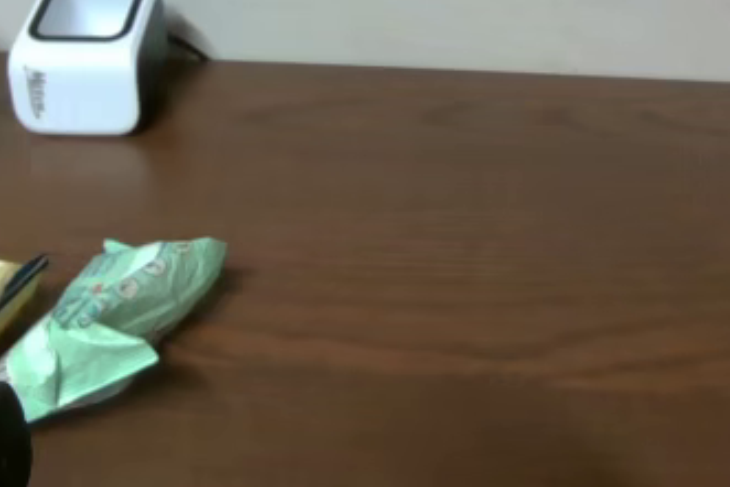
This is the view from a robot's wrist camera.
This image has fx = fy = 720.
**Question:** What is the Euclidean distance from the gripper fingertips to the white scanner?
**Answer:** 440 millimeters in a straight line.

